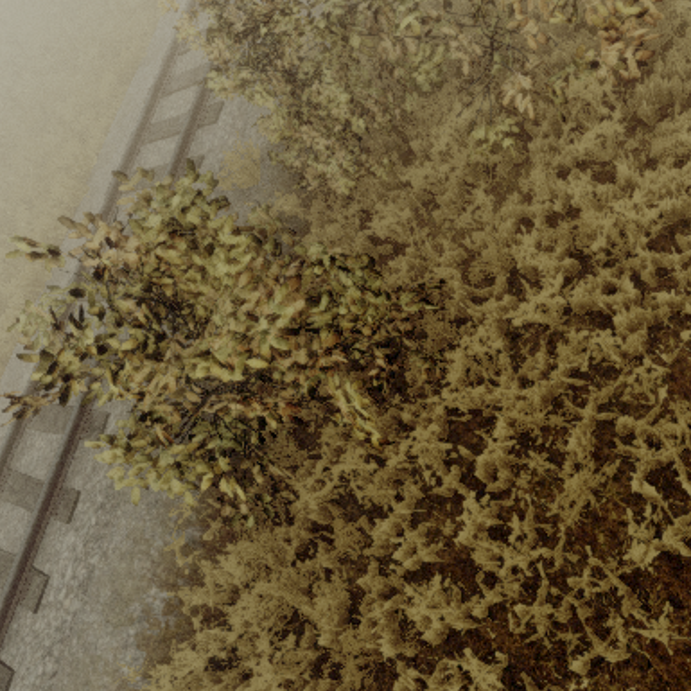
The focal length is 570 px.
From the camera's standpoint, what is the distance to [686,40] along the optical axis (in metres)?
5.21

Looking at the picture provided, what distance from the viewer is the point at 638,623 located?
3.98m

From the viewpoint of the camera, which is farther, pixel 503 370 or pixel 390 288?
pixel 390 288

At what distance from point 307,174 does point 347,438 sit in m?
3.20

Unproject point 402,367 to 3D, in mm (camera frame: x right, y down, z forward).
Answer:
(602, 203, 5836)

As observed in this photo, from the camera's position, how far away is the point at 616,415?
4.90 m

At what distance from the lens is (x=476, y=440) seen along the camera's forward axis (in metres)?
5.60

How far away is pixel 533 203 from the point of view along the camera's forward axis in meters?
6.13

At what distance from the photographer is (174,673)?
6031 mm

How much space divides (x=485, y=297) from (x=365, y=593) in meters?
3.22

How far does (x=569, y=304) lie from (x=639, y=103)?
2236mm

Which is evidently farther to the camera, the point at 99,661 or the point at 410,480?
the point at 99,661

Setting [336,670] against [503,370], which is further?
[336,670]

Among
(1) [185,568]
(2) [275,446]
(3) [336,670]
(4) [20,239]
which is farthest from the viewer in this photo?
(1) [185,568]

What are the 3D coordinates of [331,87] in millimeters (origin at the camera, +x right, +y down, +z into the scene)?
(-136, -2749, 5953)

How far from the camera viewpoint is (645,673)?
4239 mm

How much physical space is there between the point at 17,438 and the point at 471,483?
7.04 metres

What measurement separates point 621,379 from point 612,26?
3.22 meters

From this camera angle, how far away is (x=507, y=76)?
20.5ft

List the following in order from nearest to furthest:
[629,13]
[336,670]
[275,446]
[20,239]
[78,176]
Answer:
[20,239]
[629,13]
[336,670]
[275,446]
[78,176]

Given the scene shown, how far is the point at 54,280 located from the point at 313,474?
7.33m

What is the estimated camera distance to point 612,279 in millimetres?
4971

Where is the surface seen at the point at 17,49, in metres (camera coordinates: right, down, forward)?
(-10.48, -9.55, 18.49)
